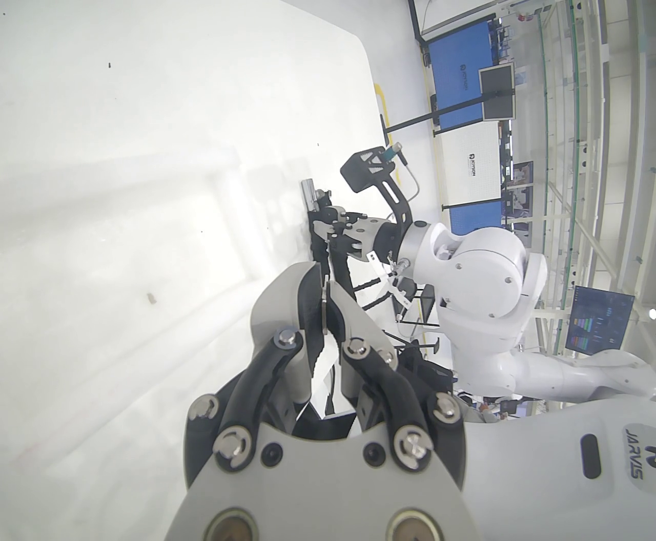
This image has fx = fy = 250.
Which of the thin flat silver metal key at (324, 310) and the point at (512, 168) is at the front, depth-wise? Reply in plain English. Checking the thin flat silver metal key at (324, 310) against the point at (512, 168), the one with less depth is the thin flat silver metal key at (324, 310).
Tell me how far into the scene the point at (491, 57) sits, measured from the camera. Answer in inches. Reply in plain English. From the viewpoint of this photo, the point at (491, 57) is 116.5 inches away.
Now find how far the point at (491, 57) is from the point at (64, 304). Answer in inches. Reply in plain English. The point at (64, 304) and the point at (491, 57) are 186.4 inches apart.
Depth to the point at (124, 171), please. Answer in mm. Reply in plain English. Looking through the camera, the point at (124, 171) is about 196 millimeters away.
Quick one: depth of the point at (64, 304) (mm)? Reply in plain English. The z-distance from the camera to the point at (64, 304) is 160 millimeters.
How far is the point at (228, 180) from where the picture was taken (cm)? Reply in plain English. The distance between the lens and the point at (228, 180) is 28.2 centimeters.
